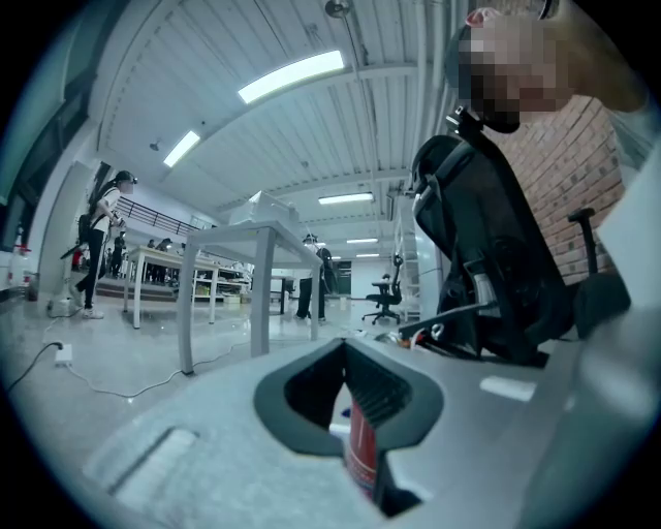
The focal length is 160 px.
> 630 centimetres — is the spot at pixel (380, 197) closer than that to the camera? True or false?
true
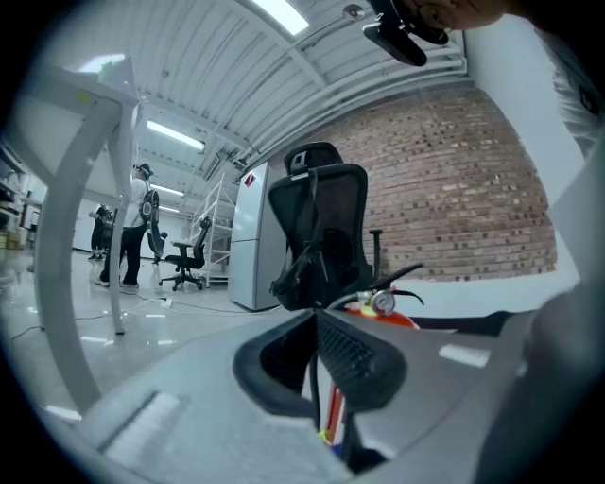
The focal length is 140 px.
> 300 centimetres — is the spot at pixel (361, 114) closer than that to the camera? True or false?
true
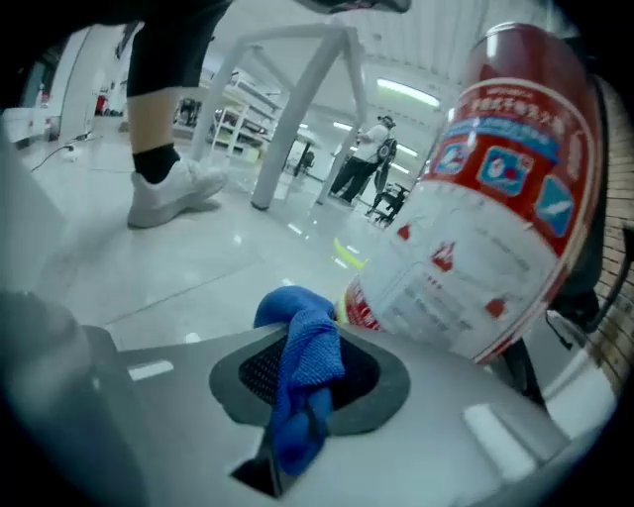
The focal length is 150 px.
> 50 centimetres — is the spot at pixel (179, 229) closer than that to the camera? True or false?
true
